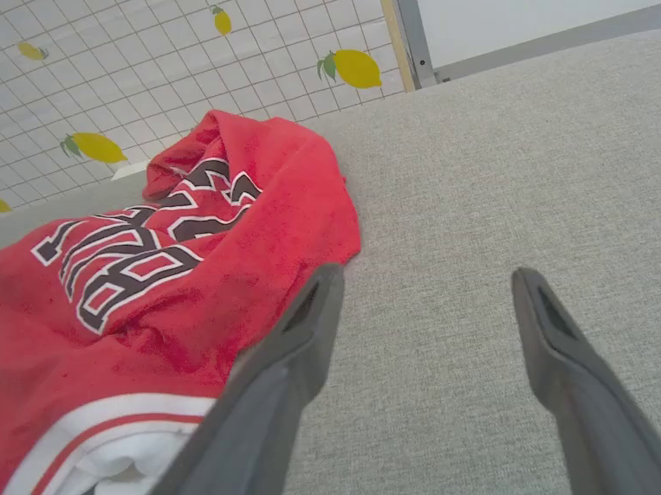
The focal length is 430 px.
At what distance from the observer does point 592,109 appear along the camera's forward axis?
27.5cm

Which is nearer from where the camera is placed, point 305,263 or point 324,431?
point 324,431

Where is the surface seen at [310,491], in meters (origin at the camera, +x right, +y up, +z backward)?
(-0.007, -0.098, -0.176)

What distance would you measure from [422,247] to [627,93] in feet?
0.670

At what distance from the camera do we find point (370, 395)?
0.193m

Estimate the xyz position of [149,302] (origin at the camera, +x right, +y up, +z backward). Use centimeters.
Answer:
(-8.1, -2.5, -21.3)

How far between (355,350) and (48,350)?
145 millimetres

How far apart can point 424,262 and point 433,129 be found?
0.141 meters

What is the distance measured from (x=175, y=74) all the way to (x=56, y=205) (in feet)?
1.655

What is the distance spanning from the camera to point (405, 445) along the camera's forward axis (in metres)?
0.172

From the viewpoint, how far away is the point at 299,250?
0.781 feet

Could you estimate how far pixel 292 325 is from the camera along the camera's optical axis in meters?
0.091

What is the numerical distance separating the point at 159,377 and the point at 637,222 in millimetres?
247

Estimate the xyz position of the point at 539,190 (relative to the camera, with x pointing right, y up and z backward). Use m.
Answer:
(0.124, 0.034, -0.236)

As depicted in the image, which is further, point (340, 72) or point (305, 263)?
point (340, 72)

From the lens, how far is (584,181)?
23.1cm

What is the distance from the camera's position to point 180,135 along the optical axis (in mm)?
982

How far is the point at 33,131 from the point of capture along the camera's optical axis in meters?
0.989

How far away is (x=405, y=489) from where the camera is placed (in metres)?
0.162

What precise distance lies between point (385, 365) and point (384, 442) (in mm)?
34

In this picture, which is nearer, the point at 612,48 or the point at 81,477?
the point at 81,477

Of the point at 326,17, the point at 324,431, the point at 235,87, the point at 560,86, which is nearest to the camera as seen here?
the point at 324,431

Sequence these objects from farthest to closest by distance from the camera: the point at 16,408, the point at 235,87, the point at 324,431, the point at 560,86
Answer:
the point at 235,87, the point at 560,86, the point at 16,408, the point at 324,431
